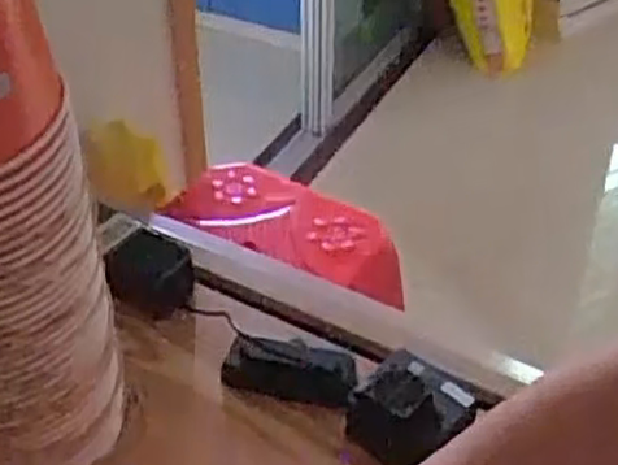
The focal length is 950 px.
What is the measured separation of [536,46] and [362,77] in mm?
588

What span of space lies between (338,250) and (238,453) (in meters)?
0.479

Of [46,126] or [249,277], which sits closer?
[46,126]

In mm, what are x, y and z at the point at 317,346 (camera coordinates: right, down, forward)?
(7, 95, 806)

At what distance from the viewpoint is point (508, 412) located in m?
0.442

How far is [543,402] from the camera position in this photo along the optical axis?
1.434 ft

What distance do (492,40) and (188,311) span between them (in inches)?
83.01

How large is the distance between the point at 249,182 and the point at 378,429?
1.966 feet

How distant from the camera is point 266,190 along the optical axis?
1277mm

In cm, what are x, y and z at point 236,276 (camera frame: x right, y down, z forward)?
(-6.8, 4.0, 88.8)

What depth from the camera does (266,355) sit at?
2.589ft

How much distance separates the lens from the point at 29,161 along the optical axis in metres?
0.546

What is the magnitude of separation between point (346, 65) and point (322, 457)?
1.872 meters

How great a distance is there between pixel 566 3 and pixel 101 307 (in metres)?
2.390

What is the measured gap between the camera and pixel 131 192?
1.403 m

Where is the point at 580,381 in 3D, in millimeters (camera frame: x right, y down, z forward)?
(122, 67, 437)

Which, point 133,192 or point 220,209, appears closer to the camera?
point 220,209

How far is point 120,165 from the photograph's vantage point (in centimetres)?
141.2

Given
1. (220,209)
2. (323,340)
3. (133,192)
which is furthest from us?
(133,192)

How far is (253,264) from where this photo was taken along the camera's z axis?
0.920m

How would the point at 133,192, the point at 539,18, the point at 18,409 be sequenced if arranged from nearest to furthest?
the point at 18,409 → the point at 133,192 → the point at 539,18

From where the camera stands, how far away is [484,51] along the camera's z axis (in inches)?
109.06
